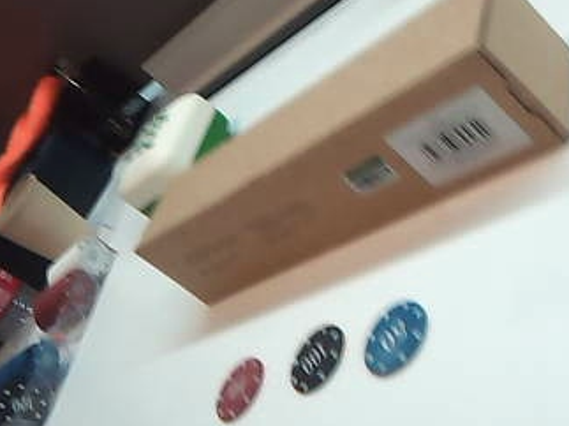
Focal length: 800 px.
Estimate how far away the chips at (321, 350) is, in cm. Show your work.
Physical span ≈ 3.8 cm
Edge pixels: (300, 393), (334, 325)
Span in pixels = √((334 − 300)² + (393 − 325)²) = 76 px
Depth = focal length × physical span ÷ span in pixels = 800 × 3.8 ÷ 76 = 40.0 cm
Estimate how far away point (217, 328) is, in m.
0.523
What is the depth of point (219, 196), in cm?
46.7
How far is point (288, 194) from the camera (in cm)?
44.4
